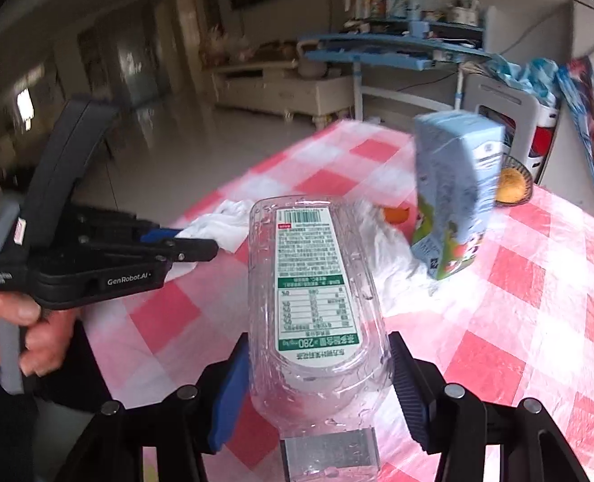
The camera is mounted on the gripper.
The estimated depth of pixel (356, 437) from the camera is 82 mm.
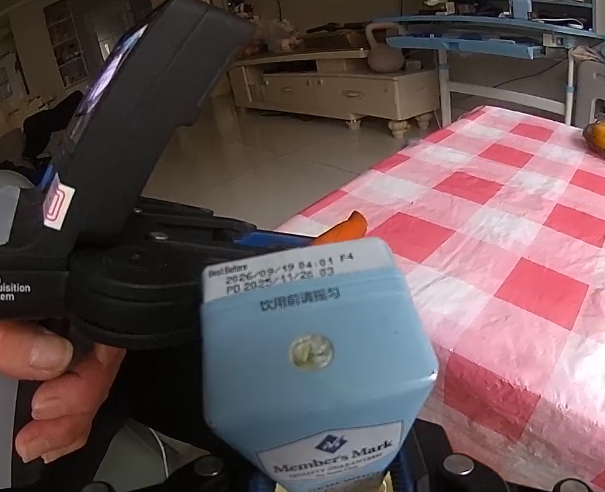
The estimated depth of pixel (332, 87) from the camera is 1851 mm.
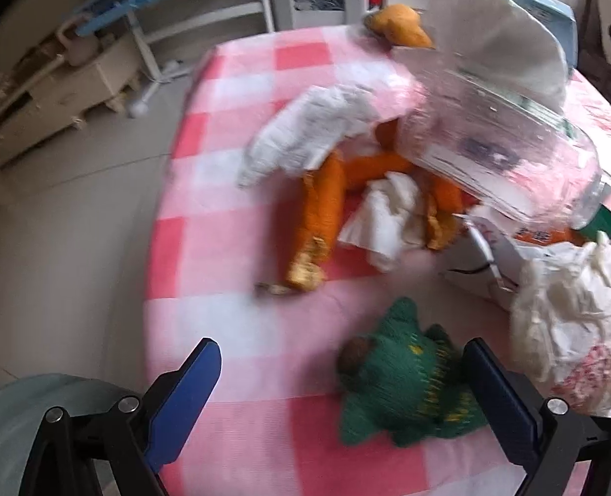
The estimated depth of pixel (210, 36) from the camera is 1160 mm.
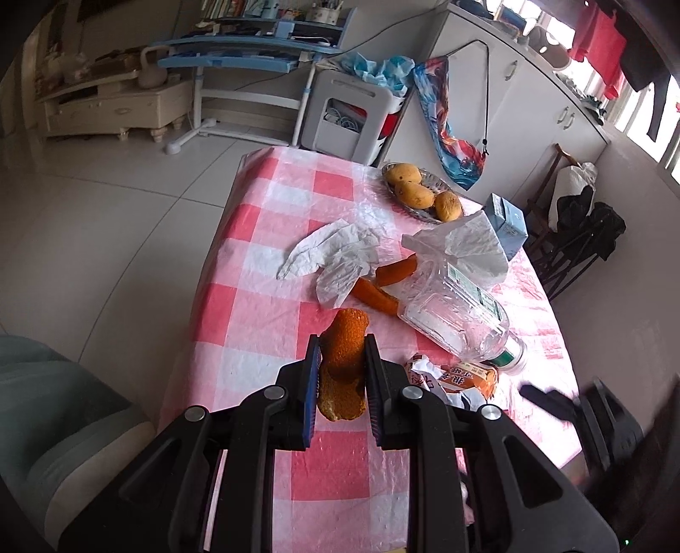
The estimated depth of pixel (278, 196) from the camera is 300 mm.
